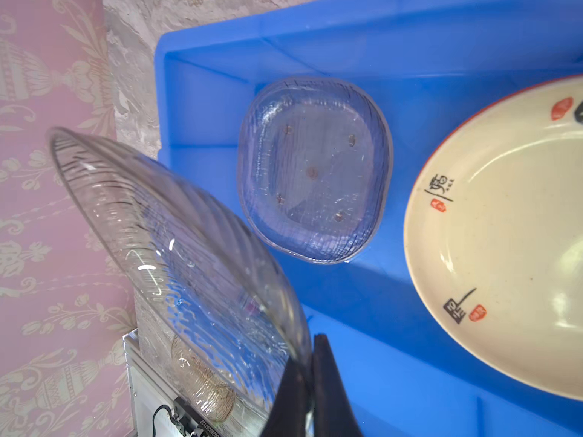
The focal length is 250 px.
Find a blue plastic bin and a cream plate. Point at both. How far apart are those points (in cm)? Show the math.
Blue plastic bin: at (438, 48), depth ≈ 13.3 cm
Cream plate: at (536, 221), depth ≈ 14.5 cm
Difference across the image ≈ 10.6 cm
Depth difference = 14.5 − 13.3 = 1.2 cm
Distance = √(difference across the image² + depth difference²) = √(10.6² + 1.2²) = 10.7 cm
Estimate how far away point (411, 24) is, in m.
0.11
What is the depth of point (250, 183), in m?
0.26
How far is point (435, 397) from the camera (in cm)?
19.2
